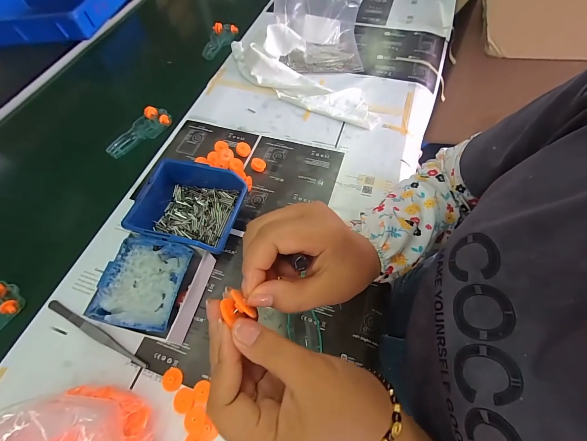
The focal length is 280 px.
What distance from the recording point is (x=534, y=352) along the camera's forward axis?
6.52 inches

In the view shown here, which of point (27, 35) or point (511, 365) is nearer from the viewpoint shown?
point (511, 365)

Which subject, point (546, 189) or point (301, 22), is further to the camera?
point (301, 22)

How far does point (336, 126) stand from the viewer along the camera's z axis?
1.567ft

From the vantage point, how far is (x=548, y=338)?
0.16 metres

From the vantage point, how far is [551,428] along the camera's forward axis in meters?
0.14

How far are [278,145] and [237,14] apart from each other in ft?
3.84

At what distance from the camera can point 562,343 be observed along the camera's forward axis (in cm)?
15.4

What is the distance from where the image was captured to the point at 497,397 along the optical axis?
0.552 ft

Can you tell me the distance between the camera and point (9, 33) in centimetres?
67.9

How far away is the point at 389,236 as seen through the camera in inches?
9.90

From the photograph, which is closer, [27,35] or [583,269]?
[583,269]

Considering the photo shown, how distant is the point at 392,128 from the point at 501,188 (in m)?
0.29

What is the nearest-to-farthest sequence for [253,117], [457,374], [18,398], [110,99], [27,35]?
1. [457,374]
2. [18,398]
3. [253,117]
4. [27,35]
5. [110,99]

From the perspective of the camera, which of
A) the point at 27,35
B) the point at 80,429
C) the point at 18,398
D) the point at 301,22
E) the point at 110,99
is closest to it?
the point at 80,429

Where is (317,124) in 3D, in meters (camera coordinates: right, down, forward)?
(0.043, -0.168, 0.486)

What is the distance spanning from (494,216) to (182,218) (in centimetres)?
35.6

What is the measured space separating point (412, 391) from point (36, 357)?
1.425 ft

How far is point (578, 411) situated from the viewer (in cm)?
13.8

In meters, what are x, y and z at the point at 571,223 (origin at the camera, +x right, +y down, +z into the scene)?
(0.158, 0.002, 0.158)

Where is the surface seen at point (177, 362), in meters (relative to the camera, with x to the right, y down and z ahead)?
(-0.130, 0.160, 0.312)

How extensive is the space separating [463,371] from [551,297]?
74mm

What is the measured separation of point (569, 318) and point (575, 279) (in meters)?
0.02
